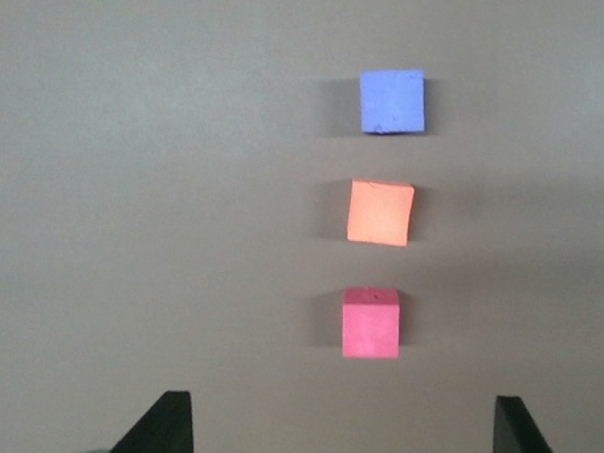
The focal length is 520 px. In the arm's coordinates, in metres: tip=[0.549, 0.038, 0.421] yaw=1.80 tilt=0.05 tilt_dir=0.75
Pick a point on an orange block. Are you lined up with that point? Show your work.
Orange block: pixel (379, 208)
Going straight down, the gripper lands at: (357, 236)
Offset right in the image: about 0.023 m
Offset up in the image: about 0.035 m
Image right, in the arm's axes = (cos(yaw), sin(yaw)) = (cos(1.80), sin(1.80)) = (-0.227, 0.974)
Image up, in the arm's axes = (-sin(yaw), cos(yaw)) = (-0.974, -0.227)
Move = offset right * image right + offset up * image up = 0.023 * (-0.227, 0.974) + 0.035 * (-0.974, -0.227) = (-0.039, 0.014) m
New position = tip + move = (0.549, 0.038) + (-0.039, 0.014) = (0.510, 0.052) m
Length of the move = sqrt((-0.039)^2 + 0.014^2) = 0.041 m
Lined up (within 0.02 m)? 0.041 >= 0.02, so no
